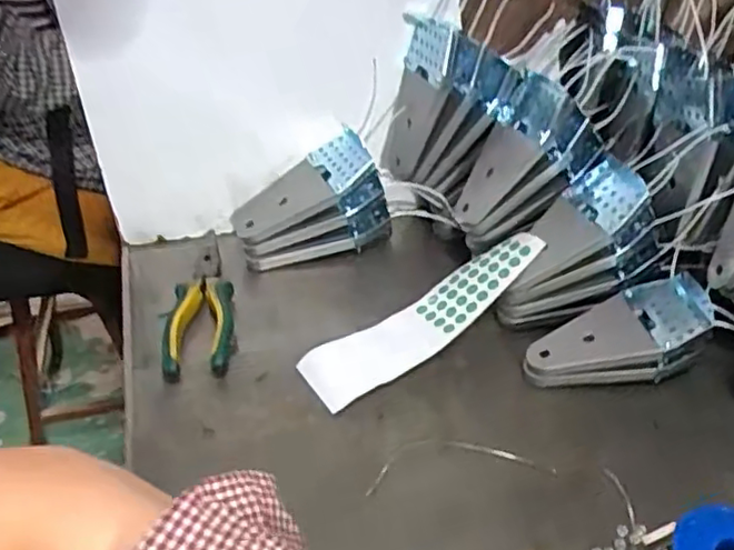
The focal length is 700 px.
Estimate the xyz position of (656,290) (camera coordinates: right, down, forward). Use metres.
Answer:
(0.235, 0.013, 0.550)

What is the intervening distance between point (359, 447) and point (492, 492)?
0.322 feet

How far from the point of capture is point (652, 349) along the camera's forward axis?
506 millimetres

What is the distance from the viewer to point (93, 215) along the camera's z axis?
1.096 m

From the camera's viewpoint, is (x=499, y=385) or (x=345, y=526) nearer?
(x=345, y=526)

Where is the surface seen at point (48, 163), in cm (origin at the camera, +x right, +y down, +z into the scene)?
(-46.0, -15.9, 106.6)

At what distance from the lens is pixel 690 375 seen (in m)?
0.531

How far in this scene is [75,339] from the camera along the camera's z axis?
169.1cm

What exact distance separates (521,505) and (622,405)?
13.2 centimetres

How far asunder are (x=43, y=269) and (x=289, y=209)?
2.339ft

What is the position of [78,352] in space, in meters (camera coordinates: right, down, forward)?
(-0.671, 0.185, 1.676)

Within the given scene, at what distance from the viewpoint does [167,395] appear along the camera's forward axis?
20.89 inches

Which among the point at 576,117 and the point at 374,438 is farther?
the point at 576,117

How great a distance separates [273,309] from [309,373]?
0.307 ft

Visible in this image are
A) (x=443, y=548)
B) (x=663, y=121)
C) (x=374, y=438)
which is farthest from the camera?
(x=663, y=121)

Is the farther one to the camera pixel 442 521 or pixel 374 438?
pixel 374 438

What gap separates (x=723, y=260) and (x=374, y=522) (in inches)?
13.06

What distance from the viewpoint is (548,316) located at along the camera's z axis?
58.0 cm

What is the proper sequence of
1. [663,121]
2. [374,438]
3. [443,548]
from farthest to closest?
[663,121], [374,438], [443,548]

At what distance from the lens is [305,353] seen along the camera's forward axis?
557 millimetres

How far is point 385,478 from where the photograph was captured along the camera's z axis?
0.463 meters

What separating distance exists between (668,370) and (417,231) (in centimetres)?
27.4

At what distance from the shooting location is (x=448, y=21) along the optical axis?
0.621 meters
